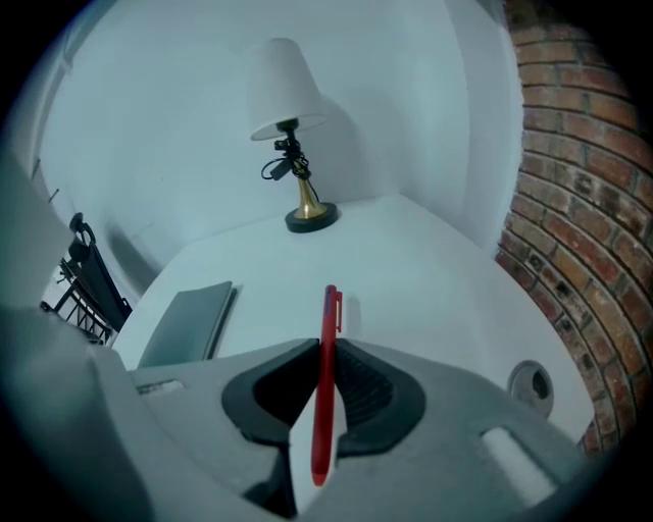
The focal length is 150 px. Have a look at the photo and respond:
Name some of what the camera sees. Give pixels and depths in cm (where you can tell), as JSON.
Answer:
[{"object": "brass-footed lamp", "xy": [288, 132], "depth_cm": 25.0}, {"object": "red pen", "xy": [329, 307]}]

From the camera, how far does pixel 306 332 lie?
0.513ft

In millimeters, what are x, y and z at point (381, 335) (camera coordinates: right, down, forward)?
(53, 74, 139)

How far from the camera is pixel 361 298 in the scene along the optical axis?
7.06 inches

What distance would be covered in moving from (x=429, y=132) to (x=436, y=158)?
0.280ft

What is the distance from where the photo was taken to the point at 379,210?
366 mm

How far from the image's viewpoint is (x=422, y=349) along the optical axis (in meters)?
0.119

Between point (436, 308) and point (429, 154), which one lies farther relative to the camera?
point (429, 154)

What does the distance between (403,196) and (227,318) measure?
1.714ft

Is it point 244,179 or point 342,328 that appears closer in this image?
point 342,328

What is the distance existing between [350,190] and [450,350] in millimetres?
440

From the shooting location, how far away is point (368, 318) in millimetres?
157

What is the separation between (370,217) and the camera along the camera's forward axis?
34.1 cm

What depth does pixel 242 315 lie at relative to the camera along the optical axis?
188 millimetres

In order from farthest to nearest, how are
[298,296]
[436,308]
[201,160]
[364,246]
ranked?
[201,160] > [364,246] > [298,296] > [436,308]

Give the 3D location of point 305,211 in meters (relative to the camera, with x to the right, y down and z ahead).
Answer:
(-0.051, -0.116, 0.347)

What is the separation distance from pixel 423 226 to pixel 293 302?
0.920 ft

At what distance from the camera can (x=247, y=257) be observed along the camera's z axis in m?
0.305
